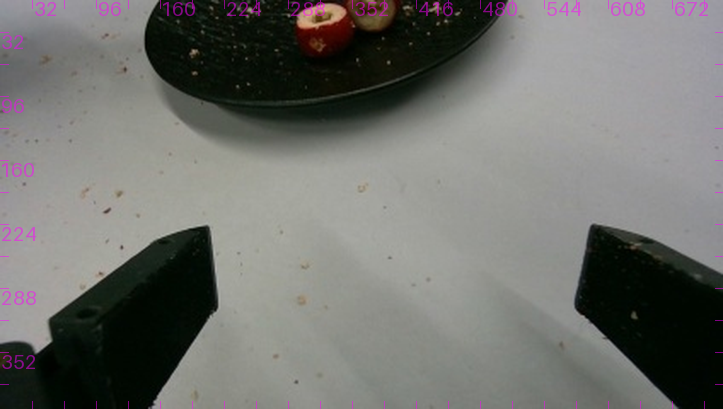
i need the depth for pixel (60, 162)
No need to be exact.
19 cm.
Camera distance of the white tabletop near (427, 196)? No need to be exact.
15 cm.
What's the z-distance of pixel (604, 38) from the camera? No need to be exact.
19 cm.
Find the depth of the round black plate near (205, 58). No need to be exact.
20 cm.
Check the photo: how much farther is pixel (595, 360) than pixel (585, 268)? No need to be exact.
3 cm.
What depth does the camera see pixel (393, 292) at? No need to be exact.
13 cm.
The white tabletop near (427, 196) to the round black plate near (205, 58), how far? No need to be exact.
14 cm.
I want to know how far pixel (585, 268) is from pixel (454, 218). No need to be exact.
6 cm.
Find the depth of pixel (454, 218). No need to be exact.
14 cm.
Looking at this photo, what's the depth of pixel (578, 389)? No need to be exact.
10 cm.
